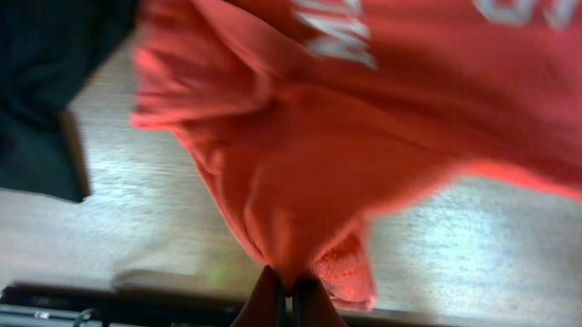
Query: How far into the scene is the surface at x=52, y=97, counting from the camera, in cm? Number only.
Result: 20
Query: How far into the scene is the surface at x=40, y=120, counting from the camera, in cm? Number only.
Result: 20
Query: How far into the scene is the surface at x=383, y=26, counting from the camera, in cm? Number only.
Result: 17
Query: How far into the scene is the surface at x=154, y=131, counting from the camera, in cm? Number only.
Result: 21
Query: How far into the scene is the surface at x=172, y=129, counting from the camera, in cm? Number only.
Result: 20
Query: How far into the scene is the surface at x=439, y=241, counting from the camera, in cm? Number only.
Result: 23
